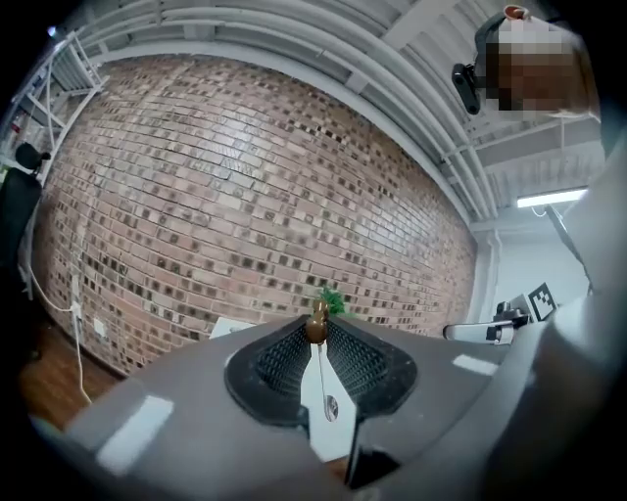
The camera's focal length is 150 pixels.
| distance camera to the spot at column 200, row 200 (centimeters) | 55.0 |
| camera range gap the spot at column 434, row 165 over the spot at column 196, row 260 (centimeters) | 79.4 |
| the spot at column 286, row 117 distance to camera (centimeters) | 69.7 |
| depth of the spot at column 228, row 233 (centimeters) | 60.3 |
